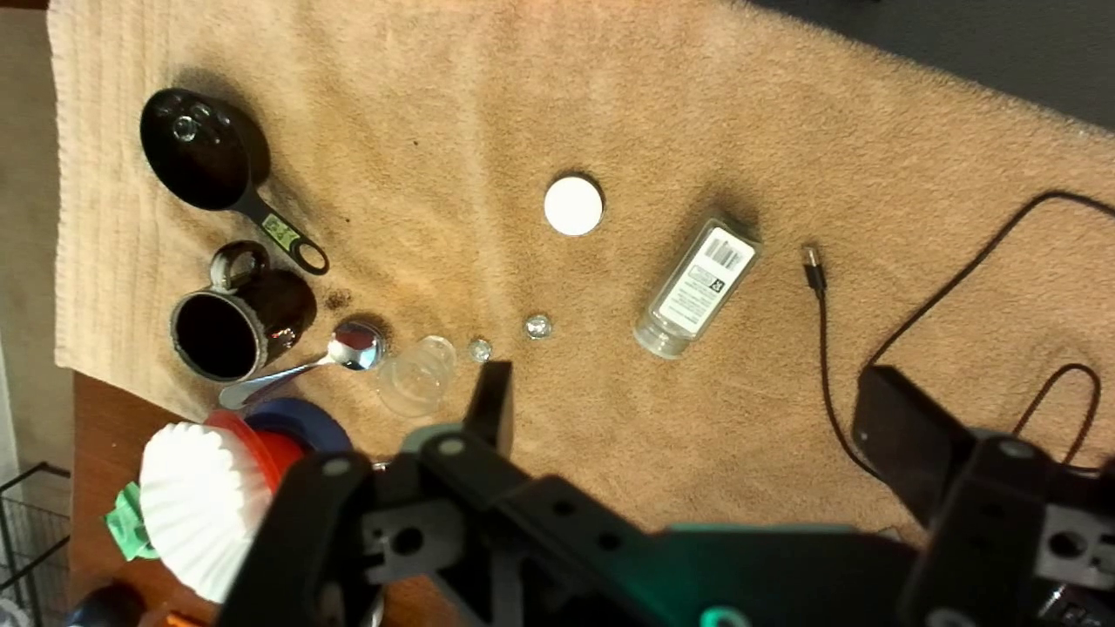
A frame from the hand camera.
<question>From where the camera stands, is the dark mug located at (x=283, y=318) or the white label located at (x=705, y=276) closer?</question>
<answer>the white label</answer>
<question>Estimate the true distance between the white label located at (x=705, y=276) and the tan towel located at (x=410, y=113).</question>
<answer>24.4 cm</answer>
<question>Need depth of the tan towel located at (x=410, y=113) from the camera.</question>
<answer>46.9 cm</answer>
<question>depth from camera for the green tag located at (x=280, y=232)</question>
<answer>48.7 cm</answer>
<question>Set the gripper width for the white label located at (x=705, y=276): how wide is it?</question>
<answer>3.1 cm</answer>
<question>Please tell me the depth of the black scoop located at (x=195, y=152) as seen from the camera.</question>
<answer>50.8 cm</answer>
